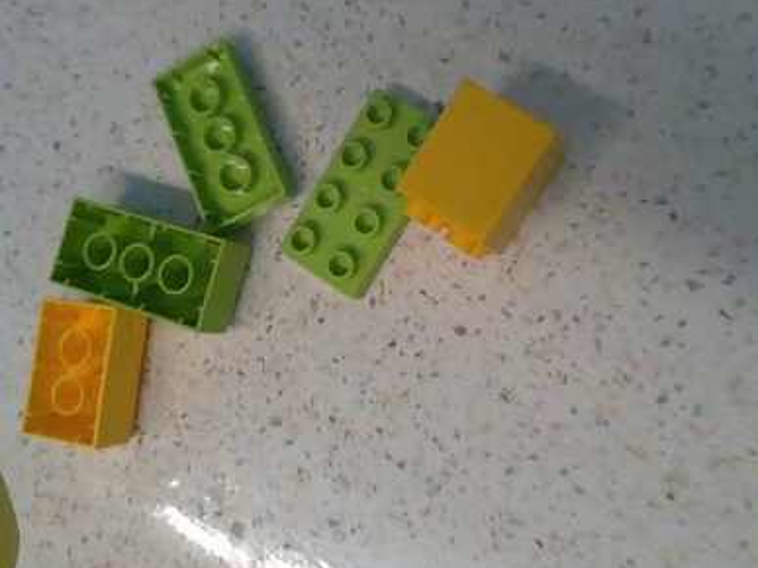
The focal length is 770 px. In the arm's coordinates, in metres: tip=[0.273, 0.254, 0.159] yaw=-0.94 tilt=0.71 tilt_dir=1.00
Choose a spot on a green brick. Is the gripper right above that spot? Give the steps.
Green brick: at (239, 177)
Spot straight below the gripper: (534, 425)
Gap right in the picture ~ -0.097 m
Gap up in the picture ~ 0.083 m
Picture right, in the arm's axes = (cos(yaw), sin(yaw)) = (cos(-0.94), sin(-0.94)) = (0.590, -0.808)
Picture up, in the arm's axes = (-sin(yaw), cos(yaw)) = (0.808, 0.590)
Move = gap right * picture right + gap up * picture up = -0.097 * (0.590, -0.808) + 0.083 * (0.808, 0.590) = (0.010, 0.127) m
Target = tip + move = (0.273, 0.254) + (0.010, 0.127) = (0.283, 0.381) m
Distance to move = sqrt(0.010**2 + 0.127**2) = 0.127 m
Lined up (within 0.02 m)? 0.127 >= 0.02, so no
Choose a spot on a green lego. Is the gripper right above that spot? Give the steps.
Green lego: at (351, 220)
Spot straight below the gripper: (534, 425)
Gap right in the picture ~ -0.054 m
Gap up in the picture ~ 0.065 m
Picture right, in the arm's axes = (cos(yaw), sin(yaw)) = (cos(-0.94), sin(-0.94)) = (0.590, -0.808)
Picture up, in the arm's axes = (-sin(yaw), cos(yaw)) = (0.808, 0.590)
Move = gap right * picture right + gap up * picture up = -0.054 * (0.590, -0.808) + 0.065 * (0.808, 0.590) = (0.021, 0.082) m
Target = tip + move = (0.273, 0.254) + (0.021, 0.082) = (0.294, 0.336) m
Distance to move = sqrt(0.021**2 + 0.082**2) = 0.085 m
Lined up (within 0.02 m)? 0.085 >= 0.02, so no
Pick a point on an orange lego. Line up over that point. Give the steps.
Orange lego: at (482, 167)
Spot straight below the gripper: (534, 425)
Gap right in the picture ~ -0.007 m
Gap up in the picture ~ 0.073 m
Picture right, in the arm's axes = (cos(yaw), sin(yaw)) = (cos(-0.94), sin(-0.94)) = (0.590, -0.808)
Picture up, in the arm's axes = (-sin(yaw), cos(yaw)) = (0.808, 0.590)
Move = gap right * picture right + gap up * picture up = -0.007 * (0.590, -0.808) + 0.073 * (0.808, 0.590) = (0.055, 0.049) m
Target = tip + move = (0.273, 0.254) + (0.055, 0.049) = (0.328, 0.303) m
Distance to move = sqrt(0.055**2 + 0.049**2) = 0.074 m
Lined up already (within 0.02 m)? 0.074 >= 0.02, so no
